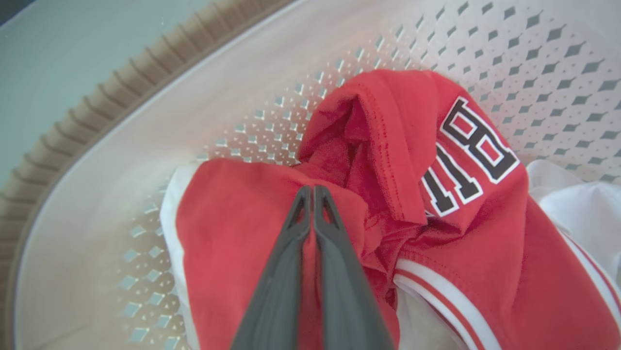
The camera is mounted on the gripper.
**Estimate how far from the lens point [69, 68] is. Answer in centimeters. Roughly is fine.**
24 cm

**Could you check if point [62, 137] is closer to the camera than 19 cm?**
Yes

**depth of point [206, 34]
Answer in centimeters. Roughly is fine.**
9 cm

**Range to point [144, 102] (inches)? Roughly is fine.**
4 in

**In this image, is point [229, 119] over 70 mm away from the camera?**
Yes

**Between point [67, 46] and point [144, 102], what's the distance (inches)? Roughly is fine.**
11 in

